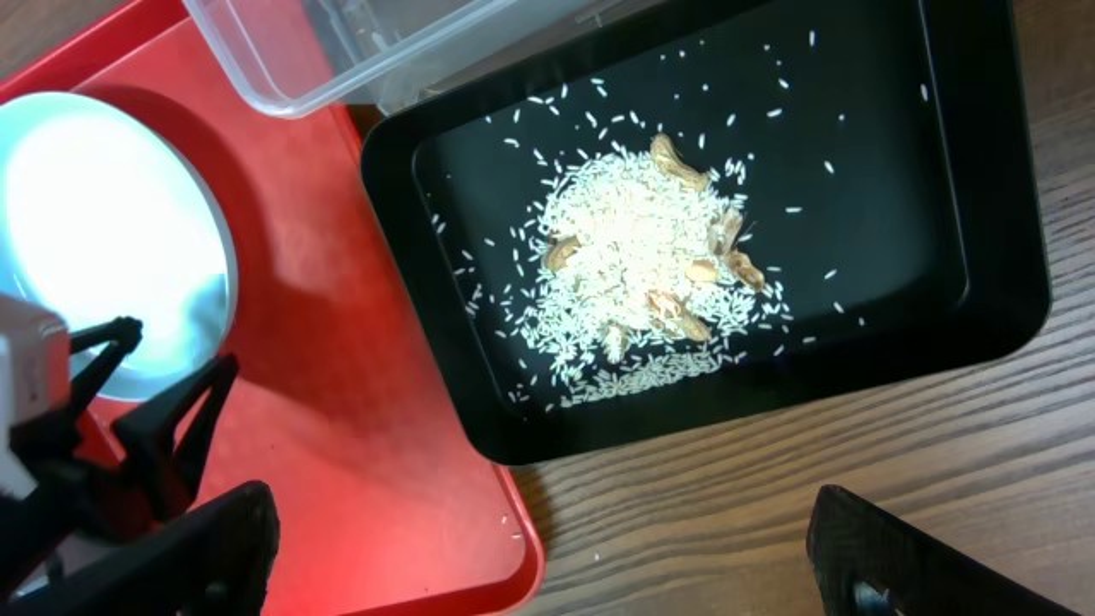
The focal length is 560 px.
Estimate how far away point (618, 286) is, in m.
0.289
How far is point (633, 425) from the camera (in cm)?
30.1
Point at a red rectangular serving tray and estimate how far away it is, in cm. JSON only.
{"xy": [408, 533], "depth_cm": 36.5}
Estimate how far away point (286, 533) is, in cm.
38.4
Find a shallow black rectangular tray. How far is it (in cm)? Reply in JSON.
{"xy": [917, 221], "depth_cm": 26.0}
